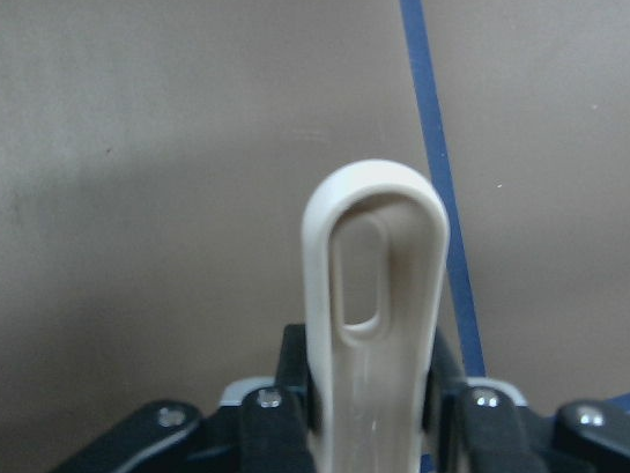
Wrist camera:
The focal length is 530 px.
What distance separates the point at x=34, y=29 from the point at x=127, y=434? Measure in cm.
Answer:
about 17.7 centimeters
Is the point at x=308, y=333 in excess of 5.9 centimeters from the lens?
Answer:
yes
Checking: how far is the point at x=357, y=72 from my camera right now? Measure in cm.
Answer:
about 22.7 centimeters
